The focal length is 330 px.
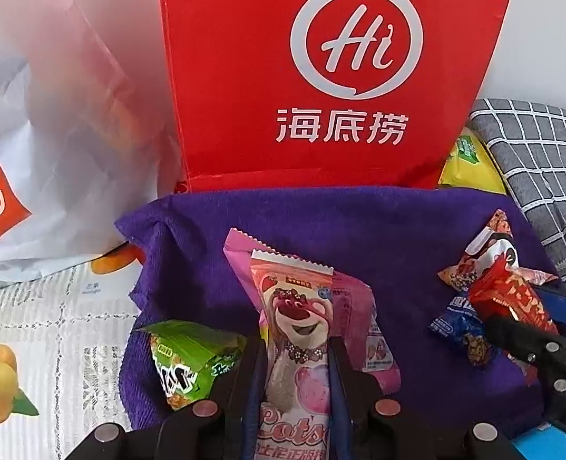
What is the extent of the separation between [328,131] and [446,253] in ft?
0.48

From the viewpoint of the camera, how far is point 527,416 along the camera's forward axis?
15.7 cm

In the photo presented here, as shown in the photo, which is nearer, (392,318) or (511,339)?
(511,339)

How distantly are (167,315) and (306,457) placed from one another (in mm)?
126

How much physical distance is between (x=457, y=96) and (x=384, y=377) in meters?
0.20

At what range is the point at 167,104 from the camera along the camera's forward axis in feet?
0.90

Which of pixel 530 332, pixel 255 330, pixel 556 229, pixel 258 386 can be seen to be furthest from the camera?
pixel 556 229

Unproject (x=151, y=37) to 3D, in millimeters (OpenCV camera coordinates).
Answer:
(-112, -167, 225)

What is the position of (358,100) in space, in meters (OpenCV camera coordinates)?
(0.049, -0.088, 0.201)

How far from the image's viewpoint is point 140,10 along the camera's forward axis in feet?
0.67

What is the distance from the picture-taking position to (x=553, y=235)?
0.783ft

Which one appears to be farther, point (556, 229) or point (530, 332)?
point (556, 229)

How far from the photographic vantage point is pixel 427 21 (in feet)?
0.52

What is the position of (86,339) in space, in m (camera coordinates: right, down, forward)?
(-0.140, 0.073, 0.189)

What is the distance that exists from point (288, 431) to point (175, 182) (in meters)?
0.23

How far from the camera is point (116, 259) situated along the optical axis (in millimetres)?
236

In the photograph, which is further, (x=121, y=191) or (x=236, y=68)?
(x=121, y=191)

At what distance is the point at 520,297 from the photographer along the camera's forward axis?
142mm

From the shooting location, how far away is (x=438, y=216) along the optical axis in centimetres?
26.8

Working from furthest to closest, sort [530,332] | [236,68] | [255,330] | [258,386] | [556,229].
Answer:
[556,229] → [255,330] → [236,68] → [530,332] → [258,386]

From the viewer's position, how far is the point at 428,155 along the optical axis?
247 millimetres

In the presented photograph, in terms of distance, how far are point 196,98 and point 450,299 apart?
0.23m
